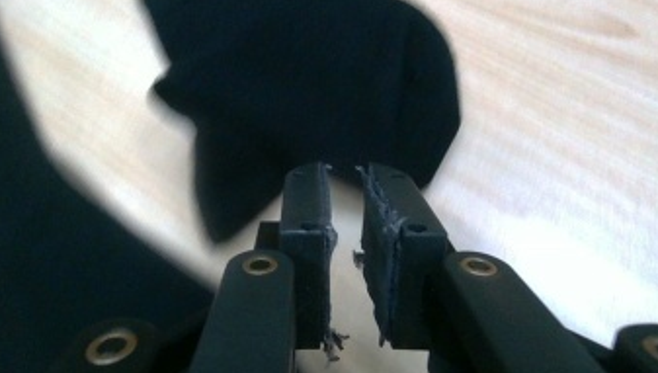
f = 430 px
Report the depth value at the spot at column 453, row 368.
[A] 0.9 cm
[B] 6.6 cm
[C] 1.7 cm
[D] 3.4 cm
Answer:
[B]
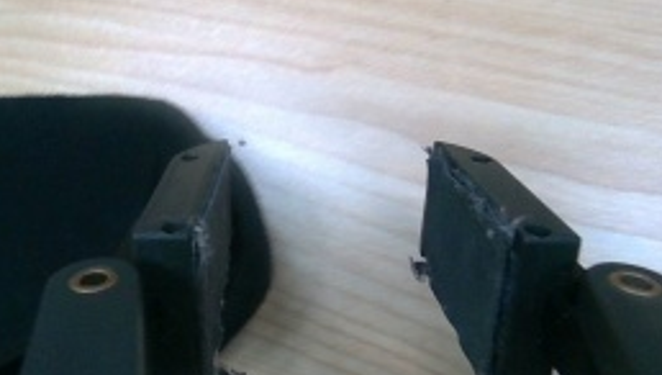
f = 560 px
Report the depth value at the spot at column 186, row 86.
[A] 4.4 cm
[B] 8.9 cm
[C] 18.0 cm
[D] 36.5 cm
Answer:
[C]
